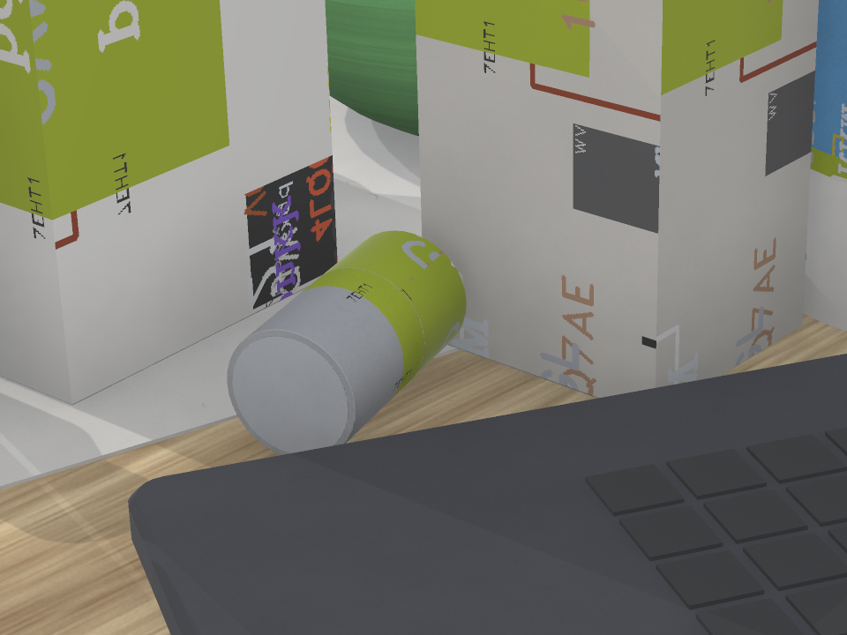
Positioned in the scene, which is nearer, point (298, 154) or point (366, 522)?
point (366, 522)

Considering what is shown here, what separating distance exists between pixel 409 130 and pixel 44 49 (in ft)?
0.667

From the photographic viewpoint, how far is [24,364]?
547mm

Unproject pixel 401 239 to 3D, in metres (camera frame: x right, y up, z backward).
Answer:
(-0.005, 0.019, -0.545)

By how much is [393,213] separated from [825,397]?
0.174m

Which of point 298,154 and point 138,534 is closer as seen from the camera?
point 138,534

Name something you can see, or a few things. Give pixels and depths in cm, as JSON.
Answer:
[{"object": "battery", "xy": [347, 343], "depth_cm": 50.3}]

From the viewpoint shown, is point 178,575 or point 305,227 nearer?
point 178,575

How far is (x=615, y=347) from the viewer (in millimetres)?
527

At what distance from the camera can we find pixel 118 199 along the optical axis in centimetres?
53.5

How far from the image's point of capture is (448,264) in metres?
0.545

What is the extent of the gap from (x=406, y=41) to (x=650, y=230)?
0.515 feet

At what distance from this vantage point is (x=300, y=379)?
50.3 cm

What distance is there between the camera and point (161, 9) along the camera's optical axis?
20.85 inches

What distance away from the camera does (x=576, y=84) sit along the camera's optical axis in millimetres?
507

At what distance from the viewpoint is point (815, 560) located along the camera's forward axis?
0.446m

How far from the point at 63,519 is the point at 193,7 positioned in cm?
12.9

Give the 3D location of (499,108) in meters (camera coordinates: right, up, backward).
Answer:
(0.018, 0.049, -0.525)
